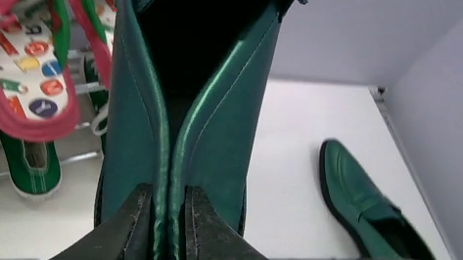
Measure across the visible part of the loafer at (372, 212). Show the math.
True span: about 8.9 cm
Endpoints: (347, 231), (389, 200)
Apparent span = sqrt((389 - 347)^2 + (231 - 200)^2) = 52 px
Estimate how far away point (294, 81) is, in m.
0.827
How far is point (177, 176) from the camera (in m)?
0.122
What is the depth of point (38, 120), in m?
0.374
